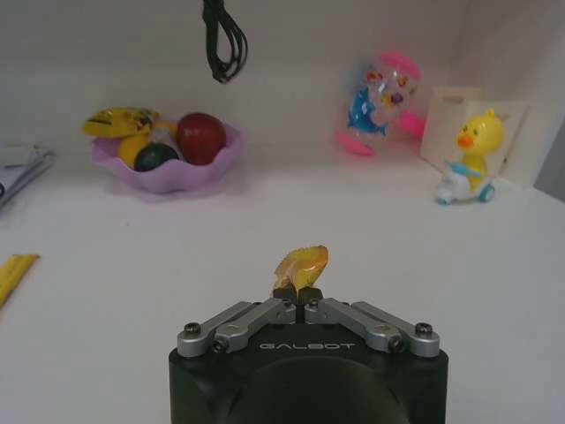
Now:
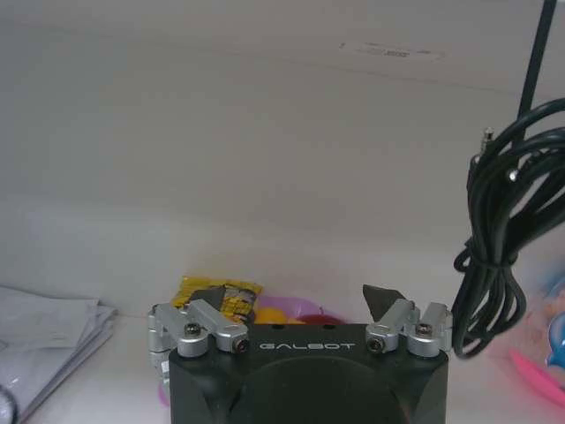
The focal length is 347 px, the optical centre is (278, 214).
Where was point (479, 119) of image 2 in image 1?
out of view
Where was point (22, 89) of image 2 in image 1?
out of view
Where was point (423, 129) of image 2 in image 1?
out of view
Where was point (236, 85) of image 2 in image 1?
out of view
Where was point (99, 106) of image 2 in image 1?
out of view
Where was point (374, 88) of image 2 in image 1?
out of view
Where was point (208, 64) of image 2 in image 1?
out of view
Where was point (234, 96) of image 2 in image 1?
out of view
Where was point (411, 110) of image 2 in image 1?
out of view
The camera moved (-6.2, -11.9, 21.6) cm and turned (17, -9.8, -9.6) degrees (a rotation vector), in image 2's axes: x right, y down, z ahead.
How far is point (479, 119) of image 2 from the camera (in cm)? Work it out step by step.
Match in image 1: out of view, so can't triangulate
Depth by eye ≈ 43.6 cm
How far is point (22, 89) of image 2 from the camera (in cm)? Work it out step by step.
Match in image 1: out of view, so can't triangulate
Depth by eye ≈ 43.5 cm
